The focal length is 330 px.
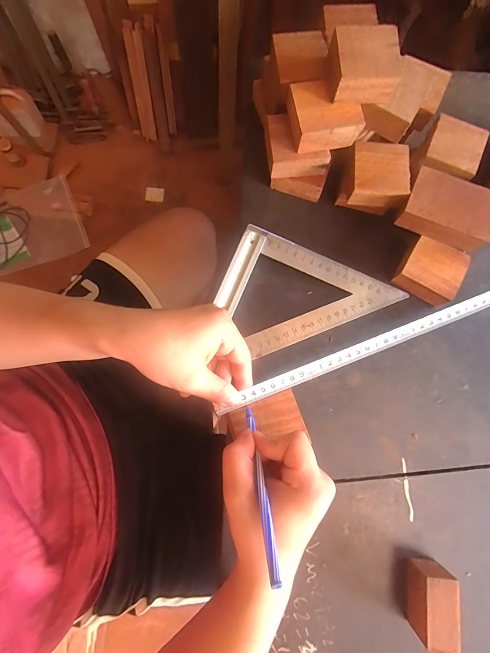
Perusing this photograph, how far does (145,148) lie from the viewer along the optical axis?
4.338 feet

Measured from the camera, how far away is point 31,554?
0.936ft

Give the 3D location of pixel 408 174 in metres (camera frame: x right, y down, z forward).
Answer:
(0.164, -0.152, 0.327)

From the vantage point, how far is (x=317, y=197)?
1.228 feet

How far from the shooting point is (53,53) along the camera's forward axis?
4.232ft

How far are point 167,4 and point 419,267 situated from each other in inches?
48.46

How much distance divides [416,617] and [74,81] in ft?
6.188

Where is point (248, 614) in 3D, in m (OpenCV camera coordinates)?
(0.003, 0.208, 0.239)

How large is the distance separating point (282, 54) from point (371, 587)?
0.519 meters

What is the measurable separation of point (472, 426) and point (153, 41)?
1391mm

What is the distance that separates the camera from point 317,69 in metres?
0.315

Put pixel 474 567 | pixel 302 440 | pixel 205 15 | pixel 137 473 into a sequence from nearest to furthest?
pixel 302 440 → pixel 474 567 → pixel 137 473 → pixel 205 15

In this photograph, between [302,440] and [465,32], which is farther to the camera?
[465,32]

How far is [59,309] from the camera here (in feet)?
0.935

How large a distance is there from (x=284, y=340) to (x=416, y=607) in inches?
10.34

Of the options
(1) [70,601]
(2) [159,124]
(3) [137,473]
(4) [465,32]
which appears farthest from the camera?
(2) [159,124]

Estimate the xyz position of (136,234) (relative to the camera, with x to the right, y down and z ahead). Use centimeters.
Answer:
(-19.3, -16.4, 58.7)

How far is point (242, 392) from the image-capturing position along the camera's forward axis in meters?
0.313

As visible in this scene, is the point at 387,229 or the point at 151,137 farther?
the point at 151,137

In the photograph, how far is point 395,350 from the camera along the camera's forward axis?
0.354 metres

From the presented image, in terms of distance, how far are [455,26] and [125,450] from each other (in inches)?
35.63

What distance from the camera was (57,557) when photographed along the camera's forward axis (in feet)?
1.006

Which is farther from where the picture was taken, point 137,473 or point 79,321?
point 137,473
